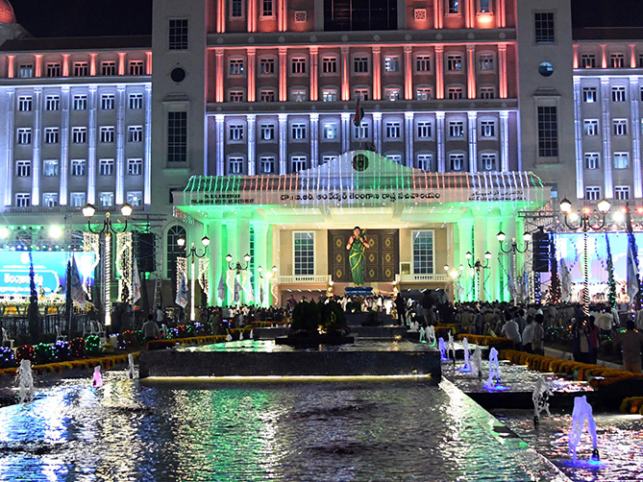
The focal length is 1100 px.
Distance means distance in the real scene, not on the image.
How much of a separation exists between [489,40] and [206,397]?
57927 mm

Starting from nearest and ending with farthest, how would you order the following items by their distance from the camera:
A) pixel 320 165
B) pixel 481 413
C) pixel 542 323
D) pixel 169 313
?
pixel 481 413 → pixel 542 323 → pixel 169 313 → pixel 320 165

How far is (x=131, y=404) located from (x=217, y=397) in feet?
4.14

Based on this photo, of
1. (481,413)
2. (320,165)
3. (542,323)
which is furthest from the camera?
(320,165)

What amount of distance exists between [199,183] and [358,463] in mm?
54191

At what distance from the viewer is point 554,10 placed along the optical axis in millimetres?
68258

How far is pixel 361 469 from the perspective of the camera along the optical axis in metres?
7.98

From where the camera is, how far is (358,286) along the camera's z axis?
220 feet

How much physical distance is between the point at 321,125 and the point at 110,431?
60149mm

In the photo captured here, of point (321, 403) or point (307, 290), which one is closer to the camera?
point (321, 403)

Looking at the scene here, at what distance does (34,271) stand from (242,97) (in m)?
34.1

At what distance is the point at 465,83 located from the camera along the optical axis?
69.9 metres

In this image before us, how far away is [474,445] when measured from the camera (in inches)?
350

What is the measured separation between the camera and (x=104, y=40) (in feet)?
241

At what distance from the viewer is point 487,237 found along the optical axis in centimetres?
6175

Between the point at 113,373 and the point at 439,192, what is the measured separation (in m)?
40.6

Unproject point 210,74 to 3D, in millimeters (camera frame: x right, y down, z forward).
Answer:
(-7150, -10694, 70520)

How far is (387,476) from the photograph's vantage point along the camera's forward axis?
7.57 m

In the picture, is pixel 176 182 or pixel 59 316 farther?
pixel 176 182

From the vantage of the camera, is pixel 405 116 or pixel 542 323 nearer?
pixel 542 323

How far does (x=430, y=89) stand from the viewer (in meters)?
70.2

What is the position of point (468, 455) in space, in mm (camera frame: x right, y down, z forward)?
(1102, 1602, 8343)

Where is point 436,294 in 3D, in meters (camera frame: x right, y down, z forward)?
(5.68, 2.62, 54.44)
